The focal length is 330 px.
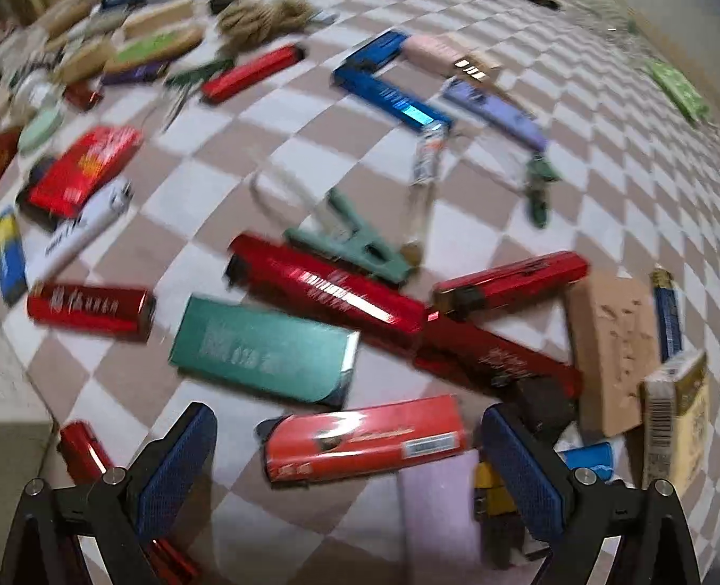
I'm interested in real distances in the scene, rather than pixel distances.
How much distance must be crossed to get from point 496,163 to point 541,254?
0.059 metres

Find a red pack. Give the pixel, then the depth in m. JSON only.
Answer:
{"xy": [366, 440], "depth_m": 0.098}

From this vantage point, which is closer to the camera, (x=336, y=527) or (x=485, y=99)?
(x=336, y=527)

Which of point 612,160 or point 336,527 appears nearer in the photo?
point 336,527

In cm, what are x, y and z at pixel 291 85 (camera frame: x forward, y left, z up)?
(17.7, 4.2, 13.3)

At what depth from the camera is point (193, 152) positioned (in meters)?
0.151

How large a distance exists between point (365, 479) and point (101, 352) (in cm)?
12.2

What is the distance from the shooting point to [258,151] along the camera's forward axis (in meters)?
0.154

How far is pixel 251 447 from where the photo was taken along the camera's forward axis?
4.10 inches

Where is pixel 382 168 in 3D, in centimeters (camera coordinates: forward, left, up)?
(15.6, -1.1, 6.2)

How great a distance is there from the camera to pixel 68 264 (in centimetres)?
12.2

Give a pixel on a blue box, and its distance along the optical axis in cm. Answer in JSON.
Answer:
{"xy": [390, 89], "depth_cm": 17.0}

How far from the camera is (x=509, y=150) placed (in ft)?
0.569

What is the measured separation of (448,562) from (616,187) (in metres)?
0.259

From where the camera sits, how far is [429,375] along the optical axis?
0.395ft

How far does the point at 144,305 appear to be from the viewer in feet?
0.368

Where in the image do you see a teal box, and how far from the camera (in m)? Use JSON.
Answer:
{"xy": [265, 355], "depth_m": 0.109}

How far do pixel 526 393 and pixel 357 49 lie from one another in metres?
0.249

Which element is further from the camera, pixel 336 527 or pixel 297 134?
pixel 297 134

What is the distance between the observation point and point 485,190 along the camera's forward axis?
0.159 m
